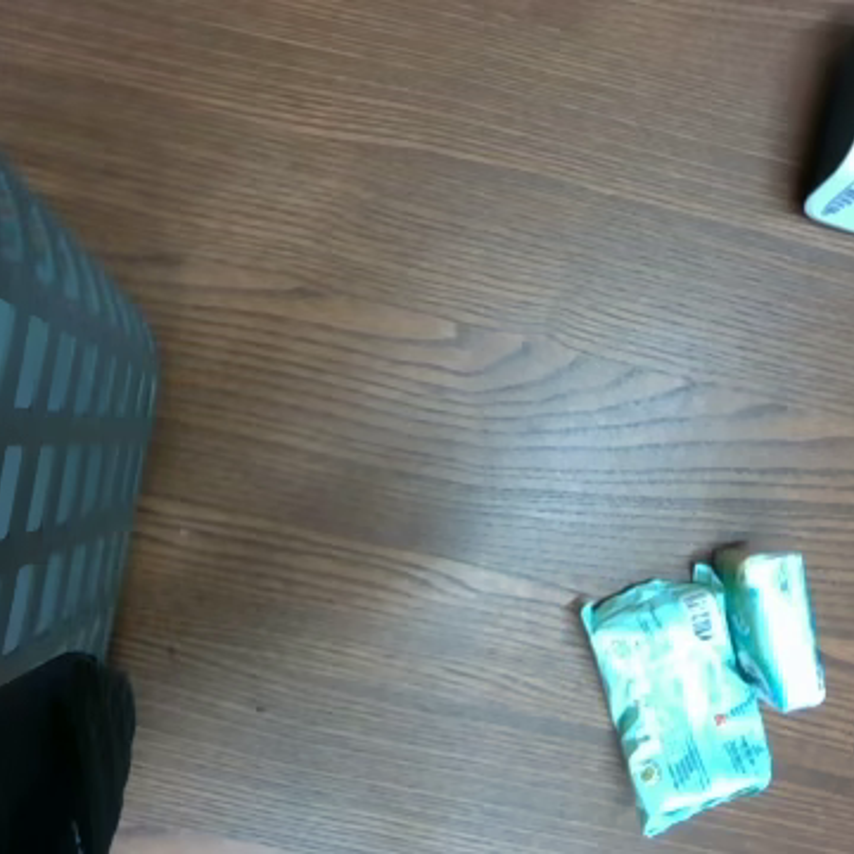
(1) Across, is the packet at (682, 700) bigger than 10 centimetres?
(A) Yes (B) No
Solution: (B)
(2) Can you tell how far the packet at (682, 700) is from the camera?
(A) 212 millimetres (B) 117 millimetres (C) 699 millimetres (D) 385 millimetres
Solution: (D)
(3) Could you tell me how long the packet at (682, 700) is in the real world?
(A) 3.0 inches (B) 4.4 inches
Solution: (B)
